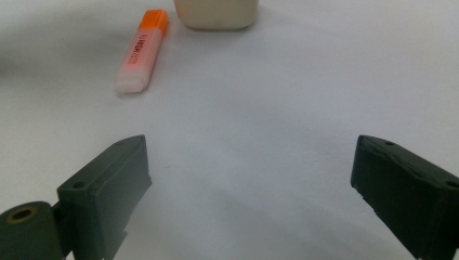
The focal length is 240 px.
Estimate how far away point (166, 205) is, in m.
0.13
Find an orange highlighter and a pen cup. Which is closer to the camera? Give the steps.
Orange highlighter: at (134, 73), depth ≈ 17.9 cm
Pen cup: at (205, 14), depth ≈ 21.8 cm
Comparison: 17.9 < 21.8
Closer: orange highlighter
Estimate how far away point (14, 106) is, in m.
0.18
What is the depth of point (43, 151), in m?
0.15
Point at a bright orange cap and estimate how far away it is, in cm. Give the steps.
Pixel: (155, 20)
Opposite edges: (143, 17), (167, 23)
Size in the image = √((167 - 143)² + (23 - 17)²) = 25 px
True size ≈ 2.4 cm
Distance = focal length × true size / size in the image = 240 × 2.4 / 25 = 23.0 cm
